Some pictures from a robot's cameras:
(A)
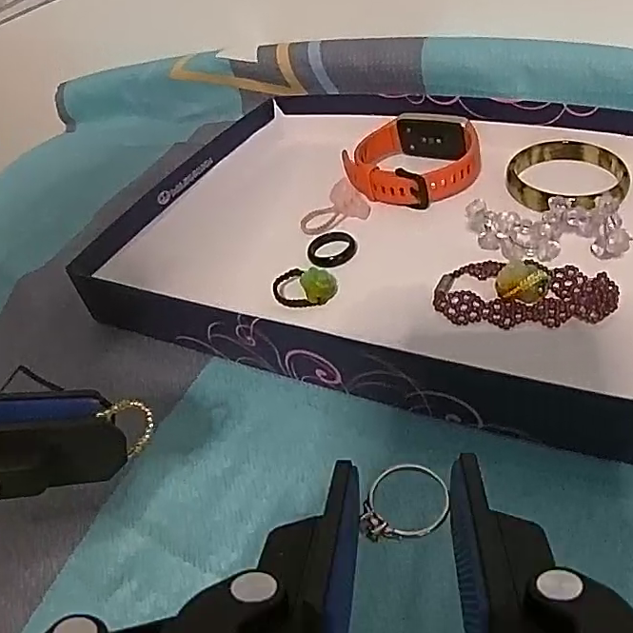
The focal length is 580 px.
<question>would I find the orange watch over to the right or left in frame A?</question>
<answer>right</answer>
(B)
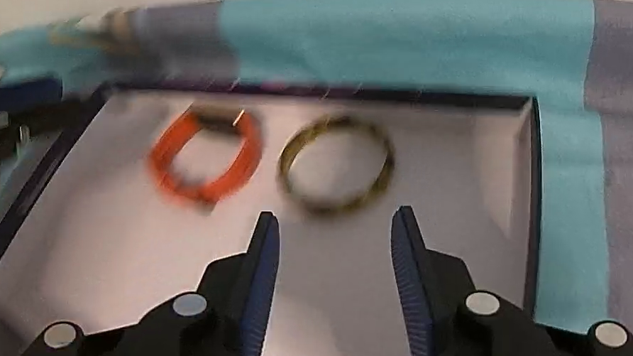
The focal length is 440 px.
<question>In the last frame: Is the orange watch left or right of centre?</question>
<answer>left</answer>
